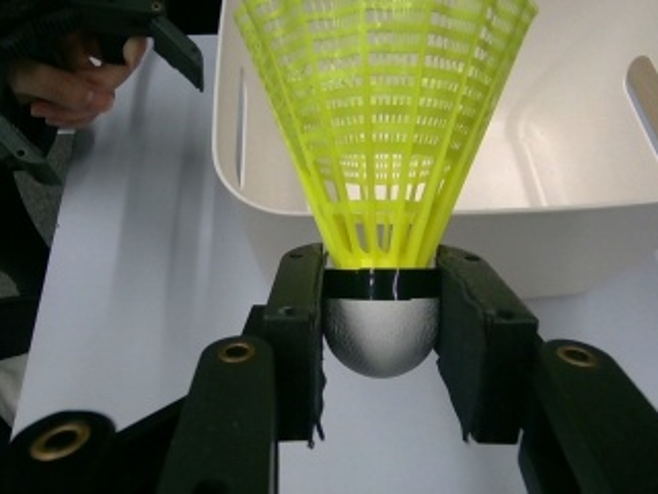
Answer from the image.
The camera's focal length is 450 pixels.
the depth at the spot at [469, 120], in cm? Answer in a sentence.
From the viewpoint of this photo, the spot at [469, 120] is 8.6 centimetres away.

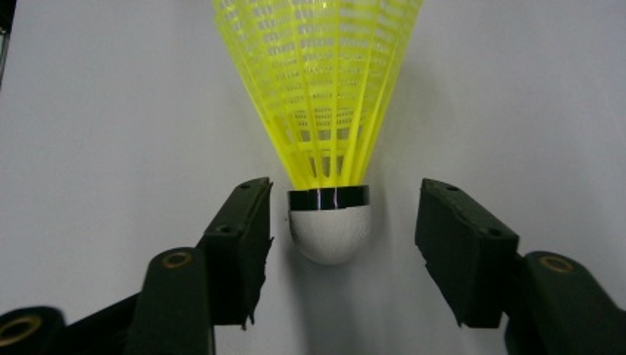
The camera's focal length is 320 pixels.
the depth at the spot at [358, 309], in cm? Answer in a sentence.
From the viewpoint of this photo, the spot at [358, 309] is 10.7 centimetres away.

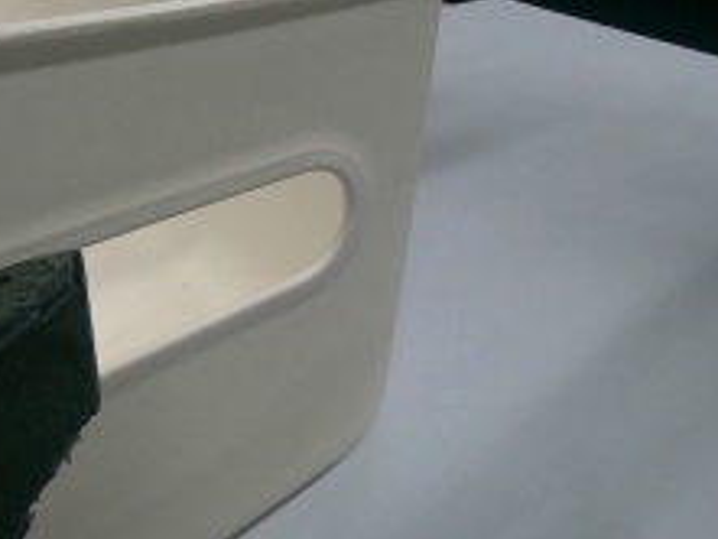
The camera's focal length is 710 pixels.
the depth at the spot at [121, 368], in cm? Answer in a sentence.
From the viewpoint of this photo, the spot at [121, 368] is 13.0 centimetres away.

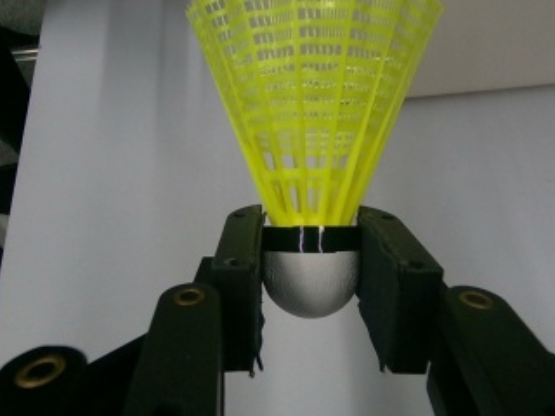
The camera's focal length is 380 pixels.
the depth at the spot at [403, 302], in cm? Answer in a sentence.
From the viewpoint of this photo, the spot at [403, 302] is 7.4 centimetres away.

